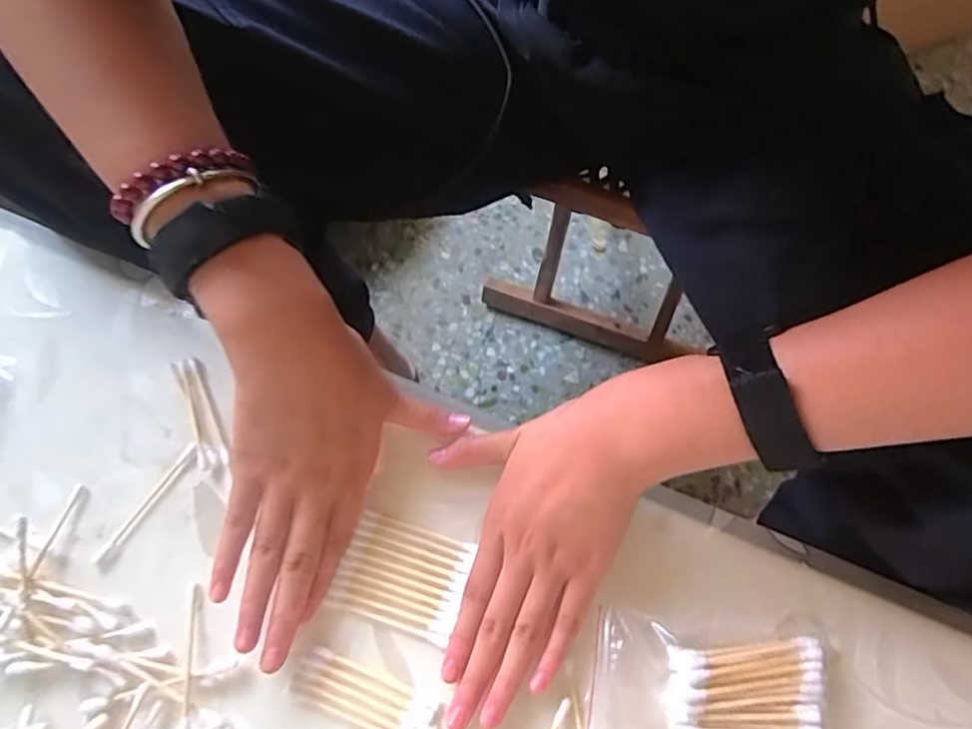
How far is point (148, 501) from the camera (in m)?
0.31
